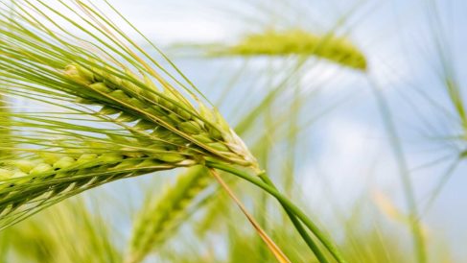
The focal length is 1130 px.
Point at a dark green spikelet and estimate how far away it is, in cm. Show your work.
Position in the image: (160, 114)
Edge pixels: (64, 70), (254, 158)
Size in pixels = √((254 − 64)² + (158 − 70)²) = 209 px
Physical size ≈ 7.0 cm
Depth = focal length × physical size ÷ size in pixels = 1130 × 7.0 ÷ 209 = 37.8 cm
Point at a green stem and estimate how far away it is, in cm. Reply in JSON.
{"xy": [410, 213], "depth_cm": 54.2}
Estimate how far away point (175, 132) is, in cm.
37.2
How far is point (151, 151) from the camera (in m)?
0.37
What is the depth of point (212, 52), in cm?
60.9
